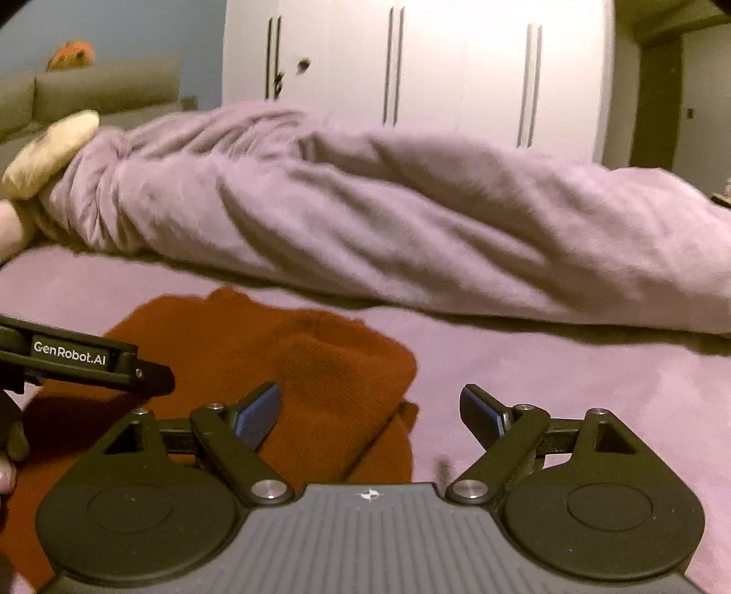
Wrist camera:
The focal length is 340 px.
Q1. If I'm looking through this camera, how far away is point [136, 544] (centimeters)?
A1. 3.4

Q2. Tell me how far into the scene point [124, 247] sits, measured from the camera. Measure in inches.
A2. 16.0

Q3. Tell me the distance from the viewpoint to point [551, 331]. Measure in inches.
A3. 11.1

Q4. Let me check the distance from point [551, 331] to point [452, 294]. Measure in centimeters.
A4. 10.1

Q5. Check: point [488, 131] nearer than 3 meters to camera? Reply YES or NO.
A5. YES

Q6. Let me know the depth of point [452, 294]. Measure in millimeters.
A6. 291

